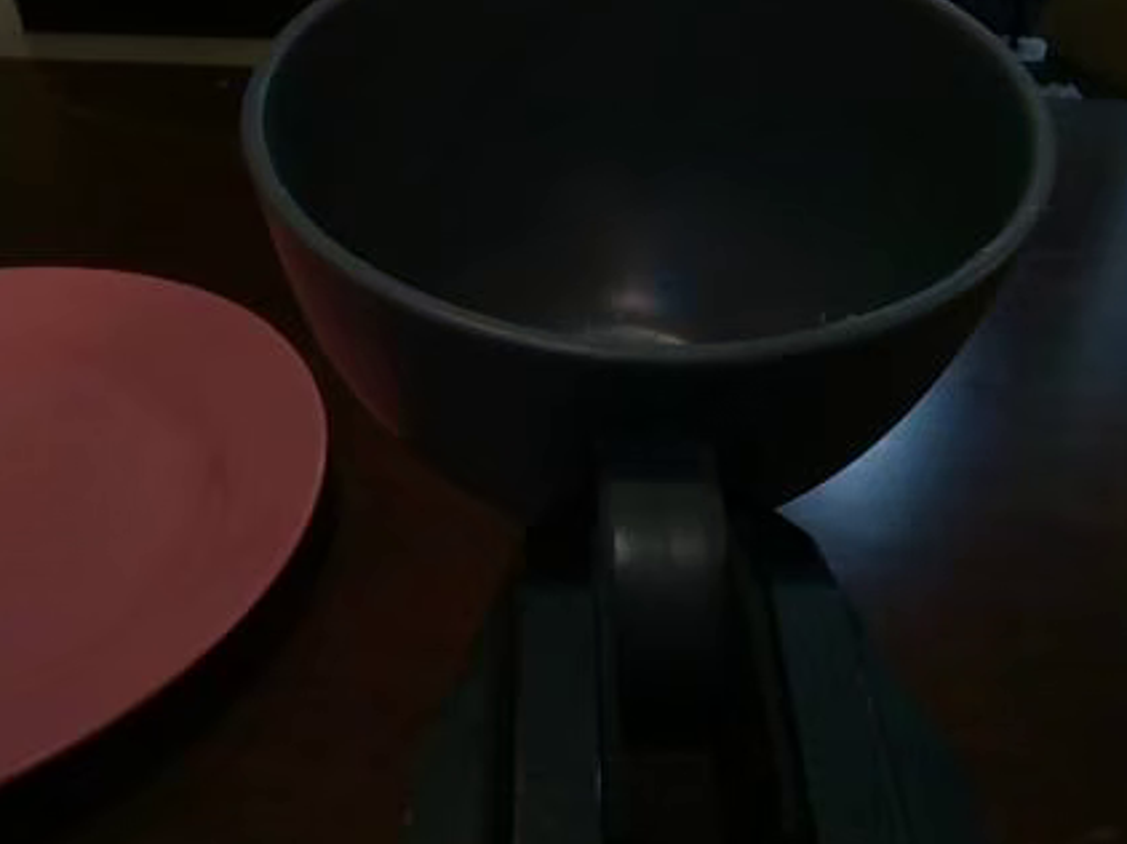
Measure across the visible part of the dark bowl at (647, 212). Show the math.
True span ≈ 7.7 cm
Endpoints: (271, 225), (1042, 200)
Span in pixels = √((1042 − 271)² + (225 − 200)²) = 771 px
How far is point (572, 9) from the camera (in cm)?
16.3
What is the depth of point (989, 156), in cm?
13.0
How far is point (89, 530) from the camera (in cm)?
23.7
